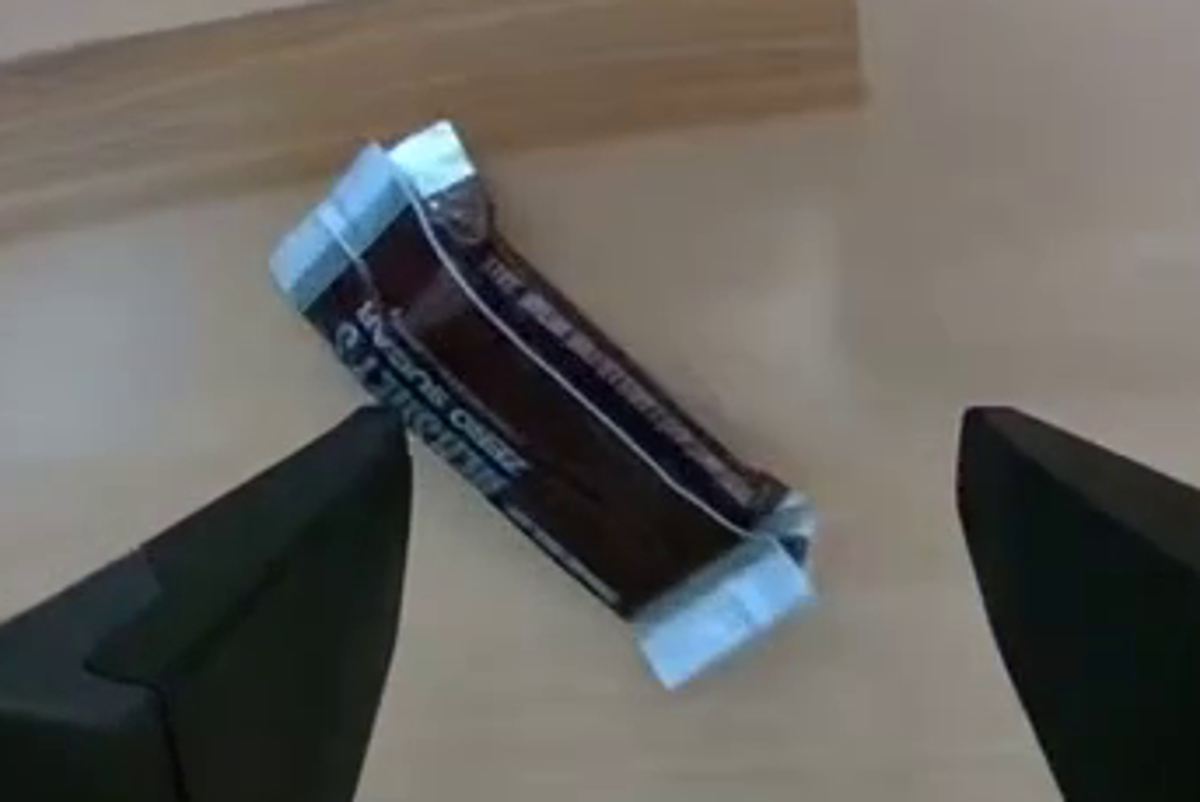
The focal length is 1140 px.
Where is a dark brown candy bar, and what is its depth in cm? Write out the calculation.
Position in the image: (673, 527)
Opposite edges: (338, 184), (765, 633)
Apparent size = sqrt((765 - 338)^2 + (633 - 184)^2) = 620 px
True size: about 7.8 cm
Depth = focal length * true size / apparent size = 1140 * 7.8 / 620 = 14.3 cm
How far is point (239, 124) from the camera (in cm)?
14.1
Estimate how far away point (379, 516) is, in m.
0.09
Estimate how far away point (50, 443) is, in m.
0.15
